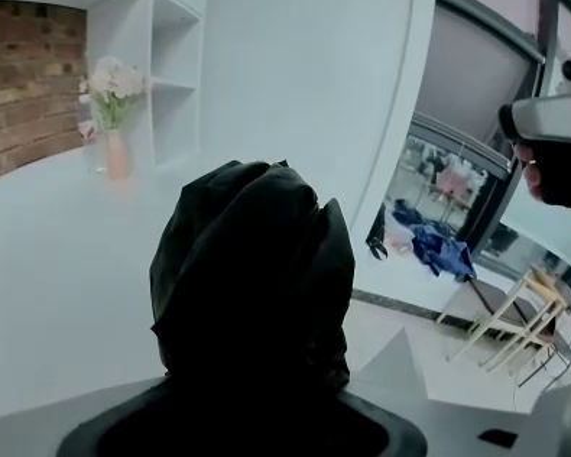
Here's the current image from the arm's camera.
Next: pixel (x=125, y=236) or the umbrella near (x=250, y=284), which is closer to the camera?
the umbrella near (x=250, y=284)

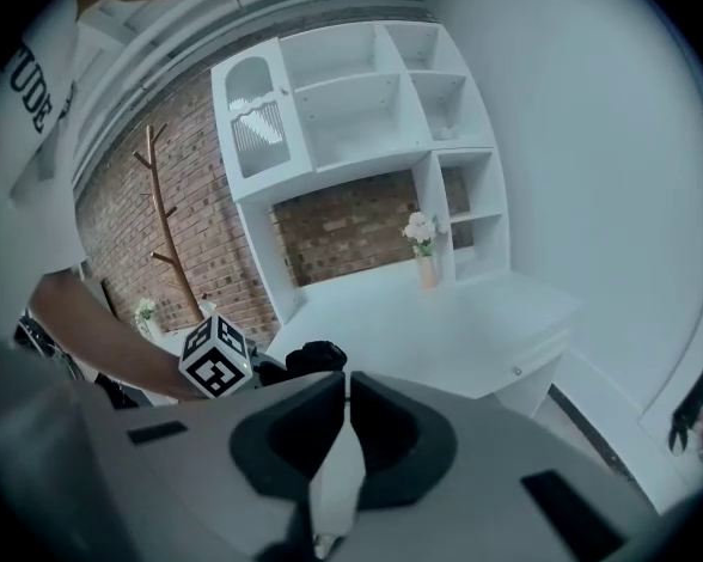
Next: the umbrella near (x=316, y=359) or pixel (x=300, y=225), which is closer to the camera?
the umbrella near (x=316, y=359)

